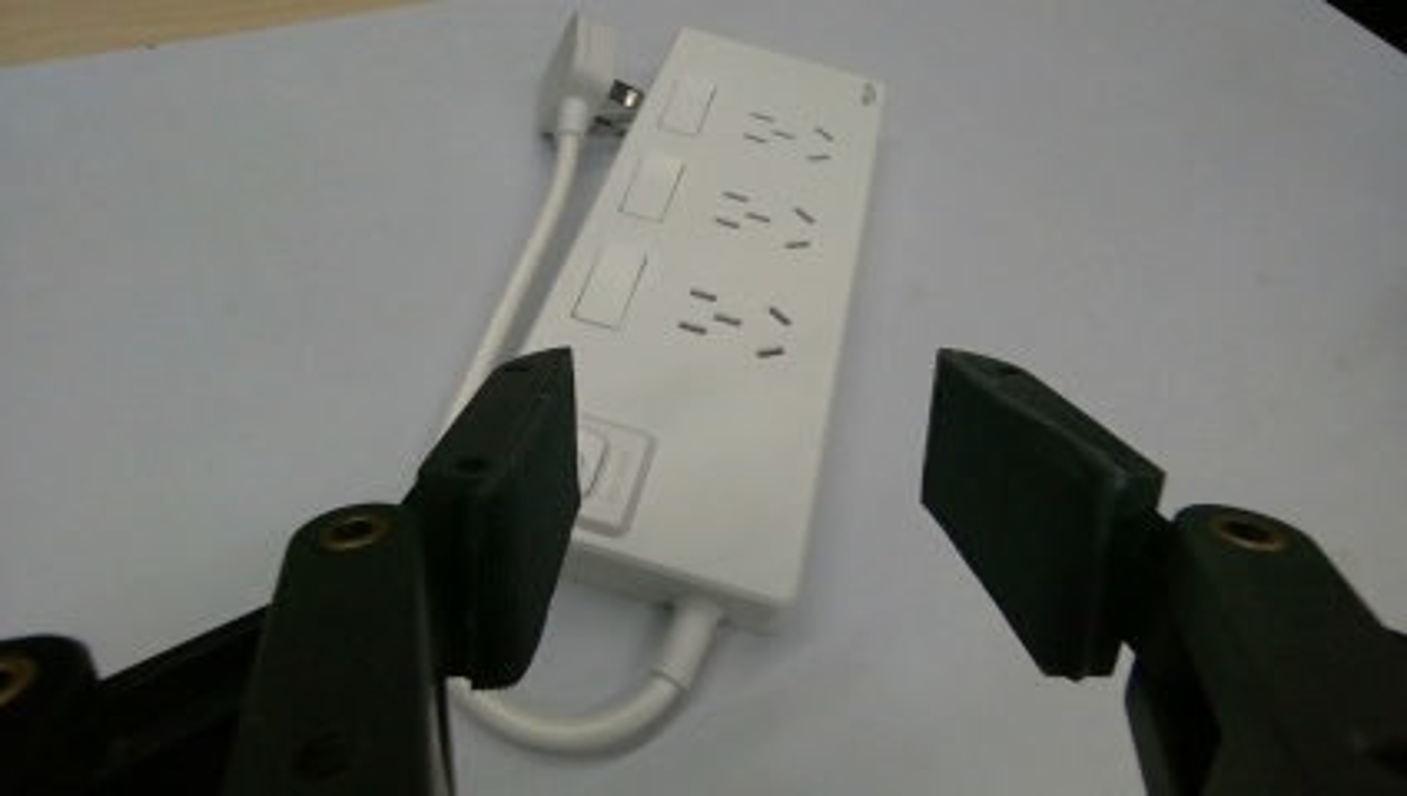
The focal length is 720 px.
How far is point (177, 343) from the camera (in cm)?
20.9
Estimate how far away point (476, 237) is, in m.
0.245
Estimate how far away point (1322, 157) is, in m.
0.342
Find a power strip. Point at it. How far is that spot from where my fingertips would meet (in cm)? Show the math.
Where the fingertips would meet: at (768, 411), depth ≈ 11.2 cm
Power strip: at (695, 306), depth ≈ 21.1 cm
Forward = object depth − fingertip depth = 21.1 − 11.2 = 9.9 cm
Right of the fingertips ≈ -1.2 cm
Down from the fingertips ≈ -2.9 cm
Total distance = √(forward² + right² + down²) = √(9.9² + (-1.2)² + (-2.9)²) = 10.4 cm
